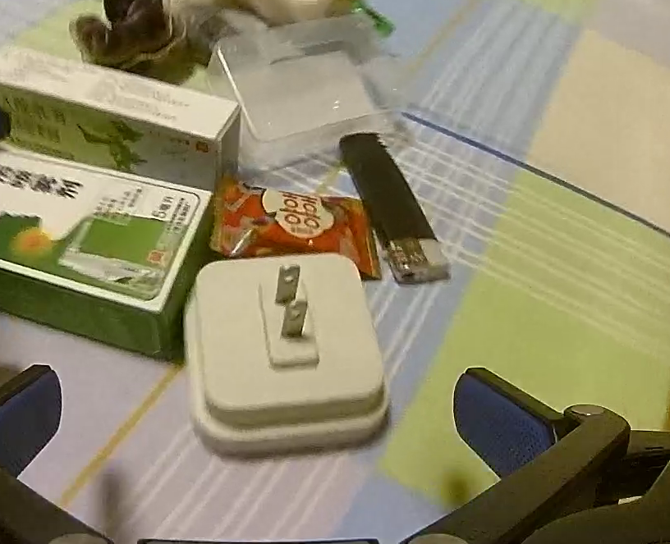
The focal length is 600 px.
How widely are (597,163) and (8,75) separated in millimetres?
296

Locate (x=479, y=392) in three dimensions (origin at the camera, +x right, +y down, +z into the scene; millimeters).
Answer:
(30, 25, 124)

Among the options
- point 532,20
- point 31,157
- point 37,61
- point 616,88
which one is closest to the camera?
point 31,157

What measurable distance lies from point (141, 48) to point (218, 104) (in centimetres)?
7.8

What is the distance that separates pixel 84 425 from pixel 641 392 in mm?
212

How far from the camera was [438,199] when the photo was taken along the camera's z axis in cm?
27.6

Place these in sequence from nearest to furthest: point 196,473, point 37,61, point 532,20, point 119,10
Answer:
point 196,473 → point 37,61 → point 119,10 → point 532,20

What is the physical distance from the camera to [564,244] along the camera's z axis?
0.270m

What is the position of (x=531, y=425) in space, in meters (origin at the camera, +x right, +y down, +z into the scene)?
(0.036, 0.028, 0.105)

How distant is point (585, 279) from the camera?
259mm

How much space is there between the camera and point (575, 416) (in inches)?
3.82

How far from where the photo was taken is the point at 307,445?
191mm

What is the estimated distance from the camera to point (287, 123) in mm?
294

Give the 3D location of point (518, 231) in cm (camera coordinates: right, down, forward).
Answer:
(8.3, -1.7, 27.1)

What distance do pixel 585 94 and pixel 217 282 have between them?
0.265 m

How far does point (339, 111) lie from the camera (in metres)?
0.303

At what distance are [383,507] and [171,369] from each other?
8.7 centimetres

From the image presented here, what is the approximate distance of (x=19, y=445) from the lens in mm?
99

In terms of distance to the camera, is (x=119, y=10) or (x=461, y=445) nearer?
(x=461, y=445)

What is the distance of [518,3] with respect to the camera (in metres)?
0.401

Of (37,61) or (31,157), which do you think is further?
(37,61)

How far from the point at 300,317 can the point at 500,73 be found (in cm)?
23.0

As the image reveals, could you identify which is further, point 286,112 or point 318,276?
point 286,112
